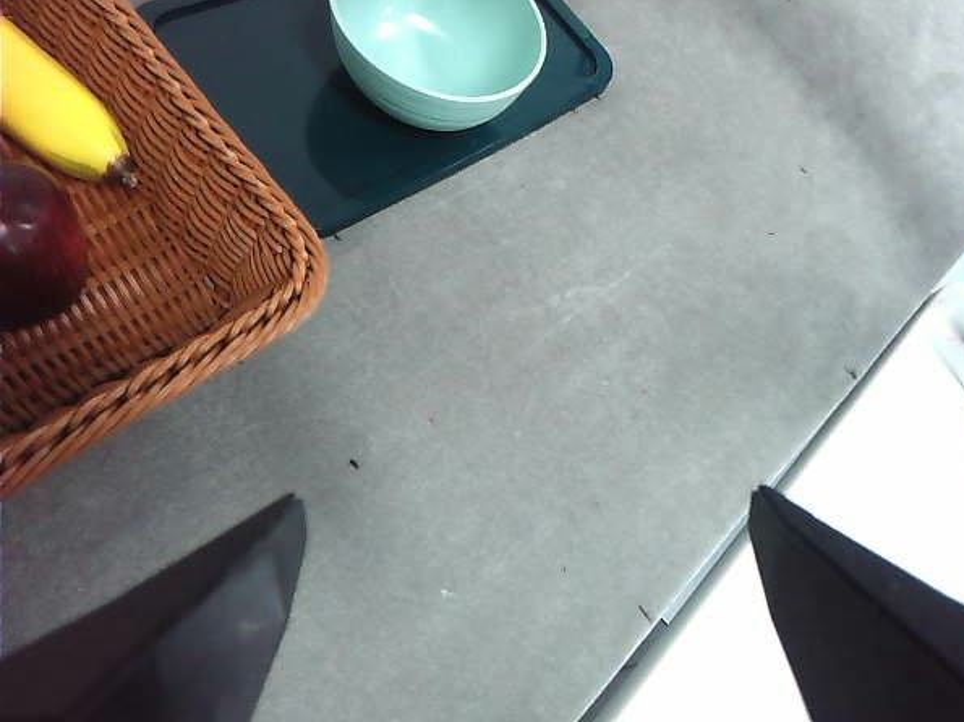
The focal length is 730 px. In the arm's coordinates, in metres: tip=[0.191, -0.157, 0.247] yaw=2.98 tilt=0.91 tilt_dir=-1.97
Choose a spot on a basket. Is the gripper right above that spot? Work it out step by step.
Basket: at (180, 269)
Going straight down, the gripper lands at: (381, 661)
Offset right in the image ≈ -0.111 m
Offset up in the image ≈ 0.162 m
Image right, in the arm's axes = (cos(yaw), sin(yaw)) = (cos(2.98), sin(2.98)) = (-0.987, 0.161)
Image up, in the arm's axes = (-sin(yaw), cos(yaw)) = (-0.161, -0.987)
Move = offset right × image right + offset up × image up = -0.111 × (-0.987, 0.161) + 0.162 × (-0.161, -0.987) = (0.083, -0.178) m
Goal = tip + move = (0.191, -0.157) + (0.083, -0.178) = (0.274, -0.335) m
Distance to move = √(0.083² + (-0.178)²) = 0.196 m
Lined up (within 0.02 m)? 0.196 ≥ 0.02, so no
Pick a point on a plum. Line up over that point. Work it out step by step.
Plum: at (36, 246)
Going straight down, the gripper lands at: (381, 661)
Offset right in the image ≈ -0.148 m
Offset up in the image ≈ 0.129 m
Image right, in the arm's axes = (cos(yaw), sin(yaw)) = (cos(2.98), sin(2.98)) = (-0.987, 0.161)
Image up, in the arm's axes = (-sin(yaw), cos(yaw)) = (-0.161, -0.987)
Move = offset right × image right + offset up × image up = -0.148 × (-0.987, 0.161) + 0.129 × (-0.161, -0.987) = (0.125, -0.151) m
Goal = tip + move = (0.191, -0.157) + (0.125, -0.151) = (0.316, -0.308) m
Distance to move = √(0.125² + (-0.151)²) = 0.196 m
Lined up before moving (within 0.02 m)? 0.196 ≥ 0.02, so no
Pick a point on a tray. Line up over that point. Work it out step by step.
Tray: at (277, 76)
Going straight down, the gripper lands at: (381, 661)
Offset right in the image ≈ -0.088 m
Offset up in the image ≈ 0.298 m
Image right, in the arm's axes = (cos(yaw), sin(yaw)) = (cos(2.98), sin(2.98)) = (-0.987, 0.161)
Image up, in the arm's axes = (-sin(yaw), cos(yaw)) = (-0.161, -0.987)
Move = offset right × image right + offset up × image up = -0.088 × (-0.987, 0.161) + 0.298 × (-0.161, -0.987) = (0.039, -0.308) m
Goal = tip + move = (0.191, -0.157) + (0.039, -0.308) = (0.230, -0.465) m
Distance to move = √(0.039² + (-0.308)²) = 0.310 m
Lined up before moving (within 0.02 m)? 0.310 ≥ 0.02, so no
